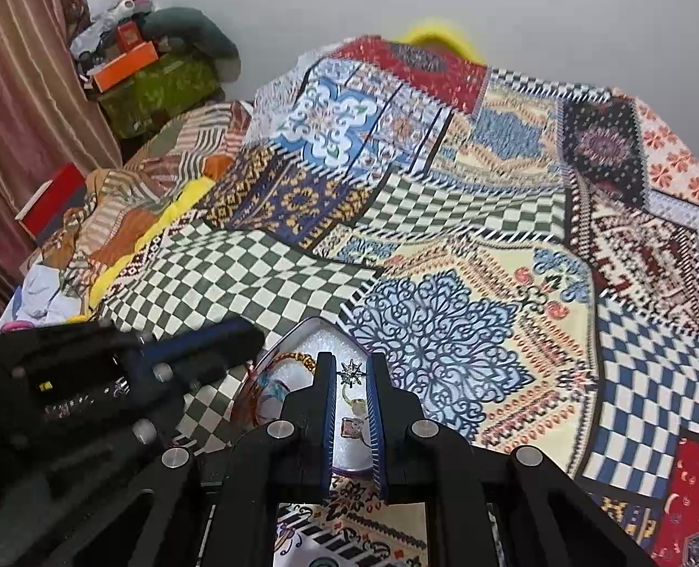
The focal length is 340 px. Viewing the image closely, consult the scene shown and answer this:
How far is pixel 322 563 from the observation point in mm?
123

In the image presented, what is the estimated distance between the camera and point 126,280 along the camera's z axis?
336 millimetres

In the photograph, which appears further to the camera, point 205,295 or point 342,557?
point 205,295

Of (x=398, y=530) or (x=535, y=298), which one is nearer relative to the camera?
(x=398, y=530)

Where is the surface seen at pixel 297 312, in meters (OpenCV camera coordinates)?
(-0.038, 0.021, 0.249)

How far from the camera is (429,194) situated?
0.363m

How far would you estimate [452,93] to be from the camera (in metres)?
0.453

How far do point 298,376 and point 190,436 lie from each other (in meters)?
0.101

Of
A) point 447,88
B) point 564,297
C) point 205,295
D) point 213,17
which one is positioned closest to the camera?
point 564,297

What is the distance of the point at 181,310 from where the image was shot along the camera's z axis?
0.839 feet

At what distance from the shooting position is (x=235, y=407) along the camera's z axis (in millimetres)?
204

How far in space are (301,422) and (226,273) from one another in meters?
0.222

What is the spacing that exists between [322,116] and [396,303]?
296mm

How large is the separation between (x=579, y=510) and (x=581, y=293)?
0.192 m

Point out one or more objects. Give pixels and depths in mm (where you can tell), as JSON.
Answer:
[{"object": "red box", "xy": [50, 199]}, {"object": "small silver star-shaped jewel", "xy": [351, 372]}, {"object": "gold bangle", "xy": [296, 357]}, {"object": "patchwork bedspread", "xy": [443, 335], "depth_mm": 210}, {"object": "open jewelry box", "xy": [321, 339], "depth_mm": 203}]

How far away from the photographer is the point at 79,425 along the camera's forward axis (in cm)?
7.3

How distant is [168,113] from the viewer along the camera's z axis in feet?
3.050

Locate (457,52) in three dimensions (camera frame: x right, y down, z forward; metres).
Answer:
(0.381, -0.808, 0.936)
